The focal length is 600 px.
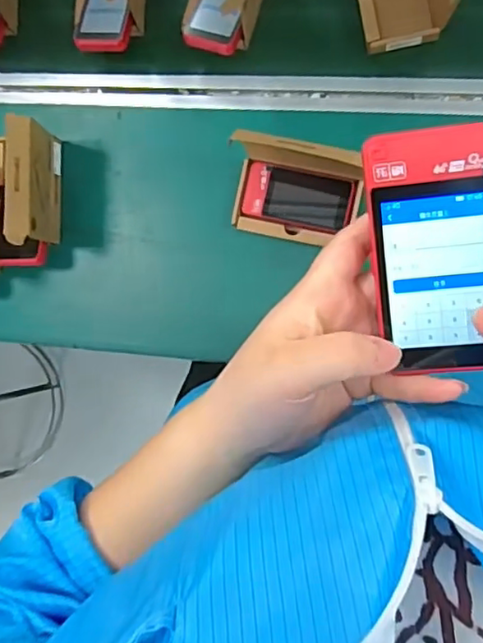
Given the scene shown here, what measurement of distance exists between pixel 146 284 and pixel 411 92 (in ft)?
1.273

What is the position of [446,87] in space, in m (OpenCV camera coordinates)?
(0.238, -0.271, 0.667)

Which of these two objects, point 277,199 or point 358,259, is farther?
point 277,199

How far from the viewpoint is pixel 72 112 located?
0.739 metres

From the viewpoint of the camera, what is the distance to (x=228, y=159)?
69.9 centimetres

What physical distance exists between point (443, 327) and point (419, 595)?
11.9cm

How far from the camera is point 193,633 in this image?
25.9 centimetres

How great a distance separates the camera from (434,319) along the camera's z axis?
29.5 cm

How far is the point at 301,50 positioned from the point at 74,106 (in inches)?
11.46

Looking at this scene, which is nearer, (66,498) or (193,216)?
(66,498)

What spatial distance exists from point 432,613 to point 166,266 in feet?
1.752

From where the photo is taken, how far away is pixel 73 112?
2.423 ft

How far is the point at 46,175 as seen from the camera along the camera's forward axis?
694 mm

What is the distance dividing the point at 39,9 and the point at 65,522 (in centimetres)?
68.1

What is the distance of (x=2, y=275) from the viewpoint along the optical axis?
75.4cm

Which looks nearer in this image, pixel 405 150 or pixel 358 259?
pixel 405 150

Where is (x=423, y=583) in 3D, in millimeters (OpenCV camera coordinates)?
(77, 109, 263)

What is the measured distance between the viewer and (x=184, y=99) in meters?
0.727

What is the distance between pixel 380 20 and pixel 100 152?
373 mm

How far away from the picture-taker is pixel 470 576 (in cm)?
25.8

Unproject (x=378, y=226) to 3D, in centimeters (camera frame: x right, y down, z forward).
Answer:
(6.6, -4.6, 28.6)

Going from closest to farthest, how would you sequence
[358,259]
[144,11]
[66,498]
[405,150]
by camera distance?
[405,150] → [358,259] → [66,498] → [144,11]

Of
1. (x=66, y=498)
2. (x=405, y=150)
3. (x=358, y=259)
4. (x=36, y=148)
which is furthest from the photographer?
(x=36, y=148)
